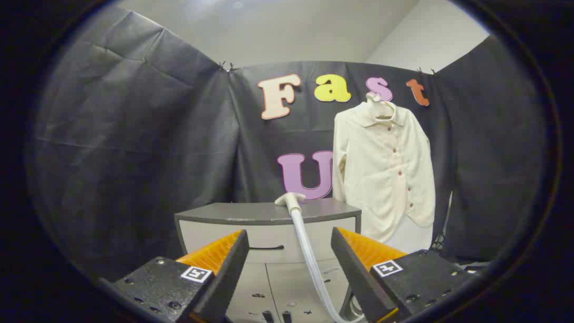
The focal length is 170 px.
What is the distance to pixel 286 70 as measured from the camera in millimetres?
998

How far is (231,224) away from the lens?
1.341 ft

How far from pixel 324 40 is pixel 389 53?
0.96 meters

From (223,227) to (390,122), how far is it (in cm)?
71.1

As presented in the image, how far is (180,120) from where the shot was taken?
607mm

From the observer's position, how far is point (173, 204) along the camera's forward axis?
542 mm

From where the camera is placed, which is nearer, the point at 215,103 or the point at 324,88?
the point at 215,103

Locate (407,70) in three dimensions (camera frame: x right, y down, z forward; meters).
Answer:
(1.003, -0.864, 0.980)

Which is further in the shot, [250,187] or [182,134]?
[250,187]

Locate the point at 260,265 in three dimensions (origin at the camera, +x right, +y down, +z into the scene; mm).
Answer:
(-74, 336, 396)

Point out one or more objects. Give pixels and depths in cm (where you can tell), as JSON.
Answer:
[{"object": "grey cabinet", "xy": [265, 213], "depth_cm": 48.2}, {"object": "floor", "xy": [464, 265]}, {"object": "cream button-up shirt", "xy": [386, 171], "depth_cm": 54.4}, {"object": "dark handle", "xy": [267, 247], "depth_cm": 40.2}]

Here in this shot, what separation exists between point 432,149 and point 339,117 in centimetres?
82.4

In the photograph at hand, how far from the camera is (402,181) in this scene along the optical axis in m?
0.53

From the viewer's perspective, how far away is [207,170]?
70.1 centimetres

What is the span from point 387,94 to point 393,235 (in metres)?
1.00

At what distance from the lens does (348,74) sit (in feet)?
3.23

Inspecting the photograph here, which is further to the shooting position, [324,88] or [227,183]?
[324,88]

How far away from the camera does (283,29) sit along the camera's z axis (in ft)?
5.05
